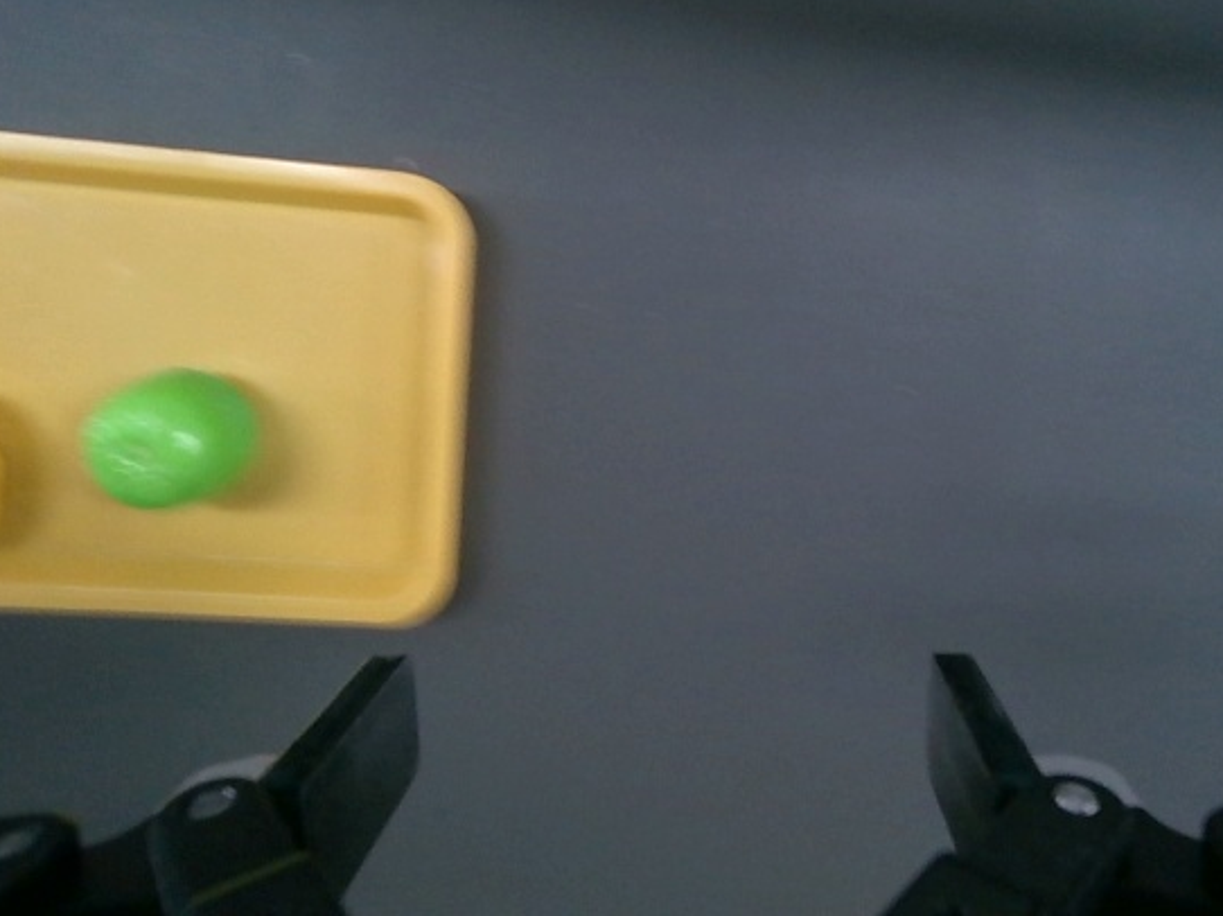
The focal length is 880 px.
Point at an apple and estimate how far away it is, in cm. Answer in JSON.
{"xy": [172, 438], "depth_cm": 45.1}
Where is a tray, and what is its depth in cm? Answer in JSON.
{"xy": [326, 285], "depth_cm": 51.3}
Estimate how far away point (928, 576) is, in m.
0.58
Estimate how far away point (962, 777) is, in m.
0.12
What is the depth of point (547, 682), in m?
0.56
